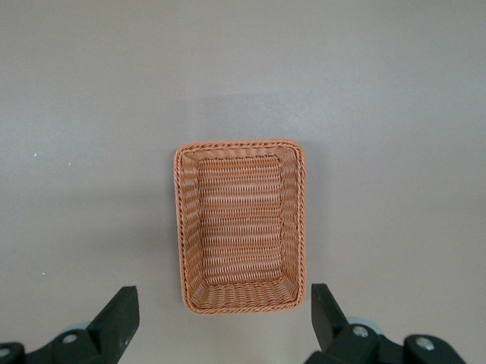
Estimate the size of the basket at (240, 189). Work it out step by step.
Physical size: about 33.3 cm
Edges: (238, 141), (245, 312)
Apparent size = sqrt((245 - 238)^2 + (312 - 141)^2) = 171 px
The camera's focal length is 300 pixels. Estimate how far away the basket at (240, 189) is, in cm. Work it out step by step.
Depth = focal length * physical size / apparent size = 300 * 33.3 / 171 = 58.4 cm
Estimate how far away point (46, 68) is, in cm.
56.9
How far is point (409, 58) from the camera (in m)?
0.58
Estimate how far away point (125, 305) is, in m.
0.13
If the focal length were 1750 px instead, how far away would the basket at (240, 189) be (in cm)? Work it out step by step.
Depth = focal length * physical size / apparent size = 1750 * 33.3 / 171 = 340.8 cm
